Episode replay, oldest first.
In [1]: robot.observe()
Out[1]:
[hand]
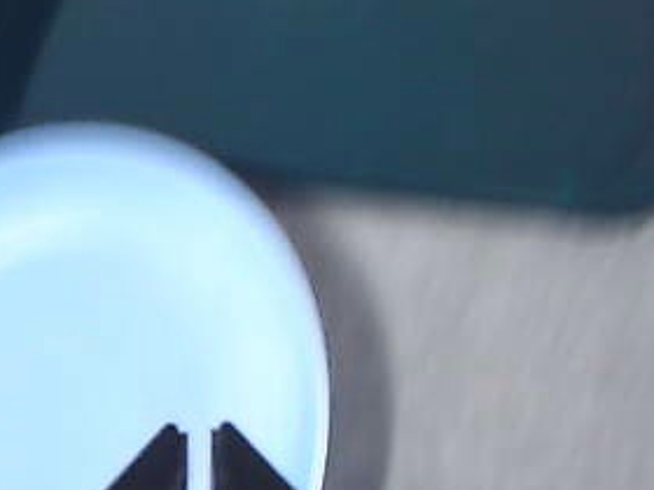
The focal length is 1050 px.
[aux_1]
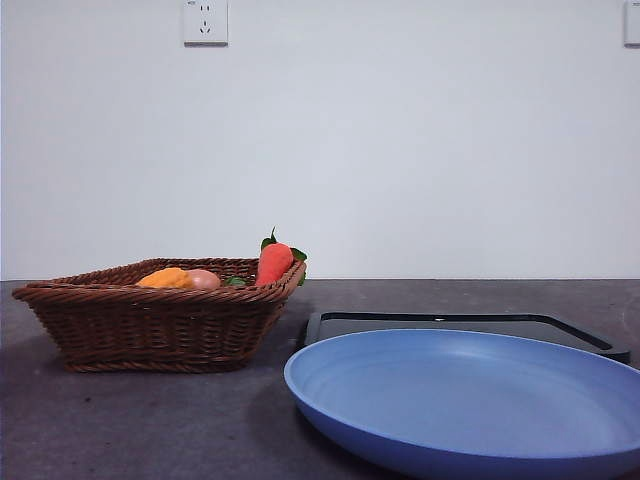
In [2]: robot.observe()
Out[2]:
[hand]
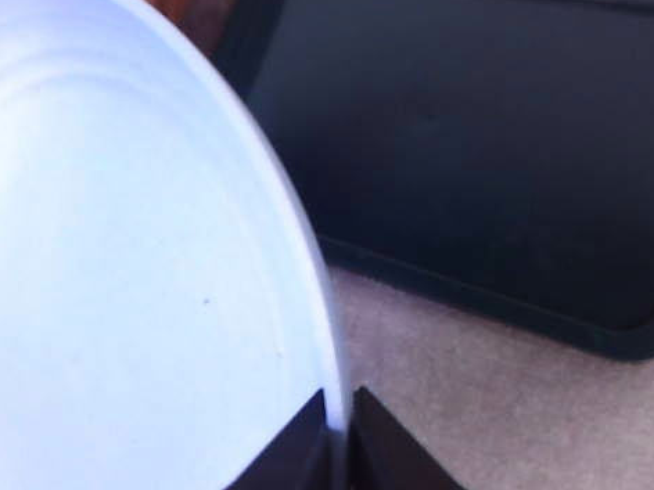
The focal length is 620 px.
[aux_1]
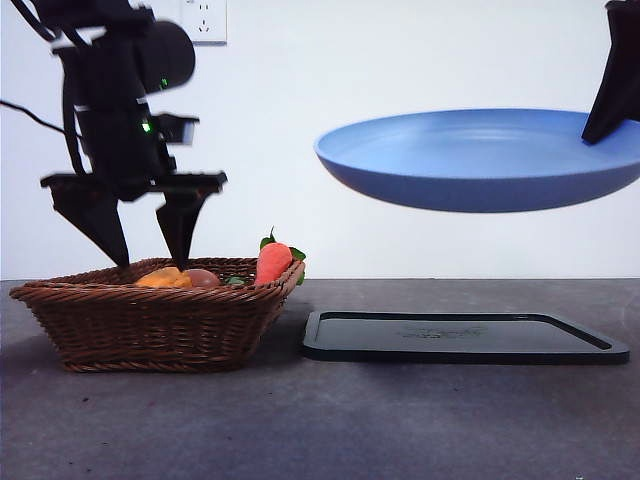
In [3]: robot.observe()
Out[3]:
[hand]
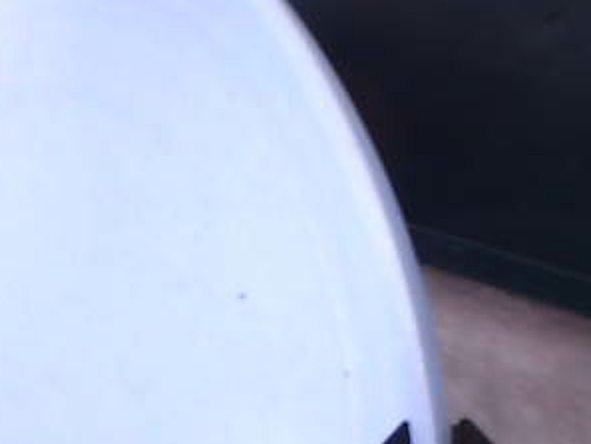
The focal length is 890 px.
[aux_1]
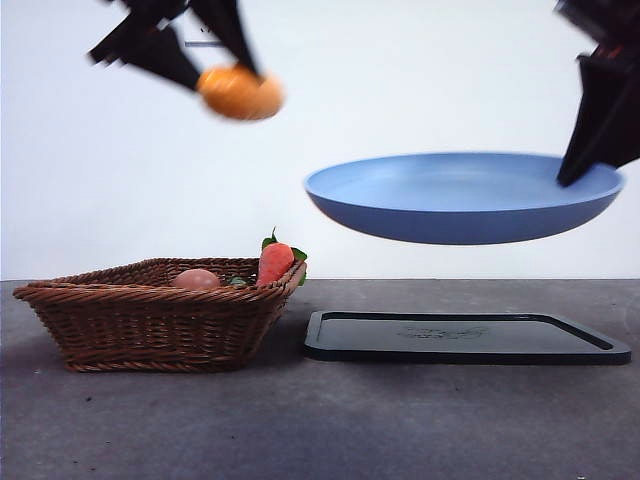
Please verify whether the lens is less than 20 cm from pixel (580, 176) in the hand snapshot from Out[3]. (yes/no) No
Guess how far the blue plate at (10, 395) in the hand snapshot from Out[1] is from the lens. 32.7 cm or so.
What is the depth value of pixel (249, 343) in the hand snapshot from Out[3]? Roughly 15.5 cm from the viewpoint.
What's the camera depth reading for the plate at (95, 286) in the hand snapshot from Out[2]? That's 17.3 cm.
